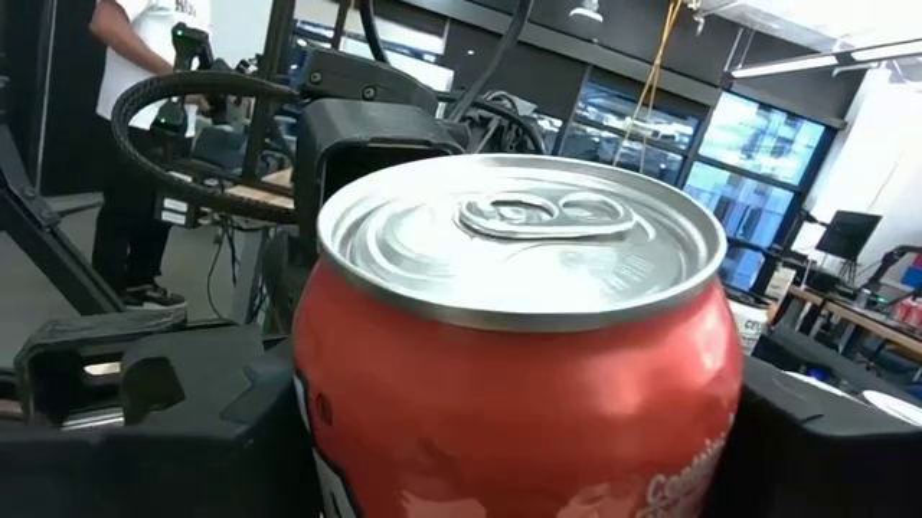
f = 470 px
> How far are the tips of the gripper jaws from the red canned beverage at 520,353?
0.05 meters.
